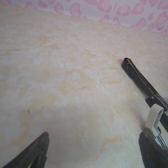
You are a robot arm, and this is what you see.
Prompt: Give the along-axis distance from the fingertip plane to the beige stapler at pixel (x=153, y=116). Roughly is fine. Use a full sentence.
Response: The forward offset of the beige stapler at pixel (x=153, y=116) from the gripper's fingertips along the gripper's axis is 9 centimeters.

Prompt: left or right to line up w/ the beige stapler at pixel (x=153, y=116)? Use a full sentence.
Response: To grasp the beige stapler at pixel (x=153, y=116), the jaws have to slide right.

